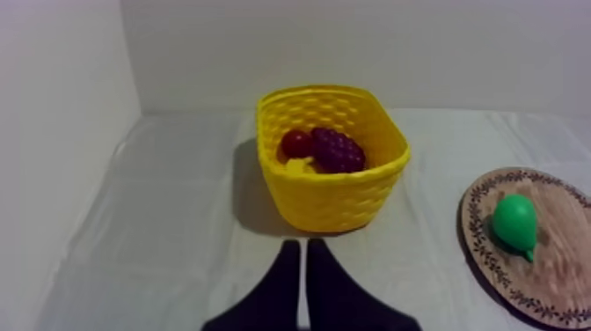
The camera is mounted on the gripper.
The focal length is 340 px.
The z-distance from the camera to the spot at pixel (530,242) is 383 mm.
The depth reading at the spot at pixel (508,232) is 395 mm.
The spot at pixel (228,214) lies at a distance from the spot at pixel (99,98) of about 339 mm.
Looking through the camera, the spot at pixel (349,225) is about 447 mm away.
